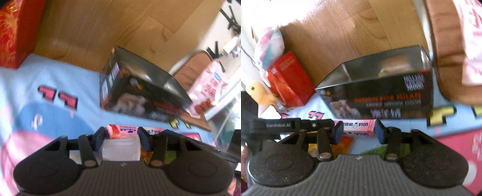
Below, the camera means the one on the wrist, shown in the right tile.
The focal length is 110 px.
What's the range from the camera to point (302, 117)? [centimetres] 31 cm
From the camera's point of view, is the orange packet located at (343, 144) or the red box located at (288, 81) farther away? the red box
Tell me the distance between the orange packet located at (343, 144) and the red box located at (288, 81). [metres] 0.30 m
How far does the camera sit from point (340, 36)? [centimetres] 28 cm
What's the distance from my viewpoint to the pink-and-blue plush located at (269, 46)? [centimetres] 26 cm
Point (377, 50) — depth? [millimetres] 281 mm
